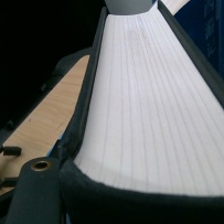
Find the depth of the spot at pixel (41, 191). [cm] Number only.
6.7
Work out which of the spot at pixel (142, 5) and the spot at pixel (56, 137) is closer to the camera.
spot at pixel (56, 137)
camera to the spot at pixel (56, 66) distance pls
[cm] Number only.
206.8
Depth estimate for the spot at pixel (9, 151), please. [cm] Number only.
58.0
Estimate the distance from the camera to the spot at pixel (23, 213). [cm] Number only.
6.0
